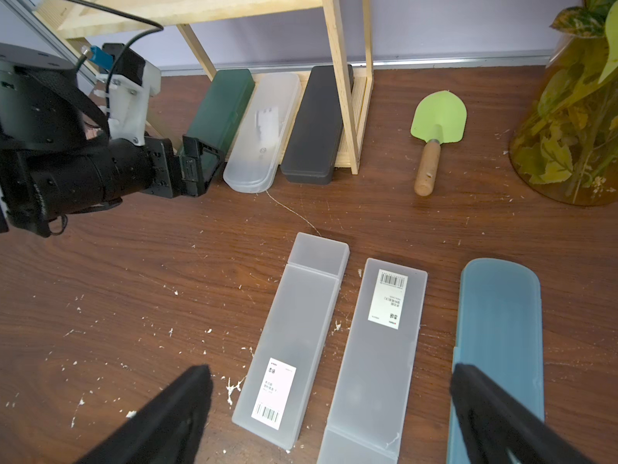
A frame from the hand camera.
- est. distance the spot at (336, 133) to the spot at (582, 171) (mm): 289
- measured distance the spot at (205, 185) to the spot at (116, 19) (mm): 174
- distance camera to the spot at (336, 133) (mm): 379
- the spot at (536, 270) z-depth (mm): 281
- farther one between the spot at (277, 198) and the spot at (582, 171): spot at (277, 198)
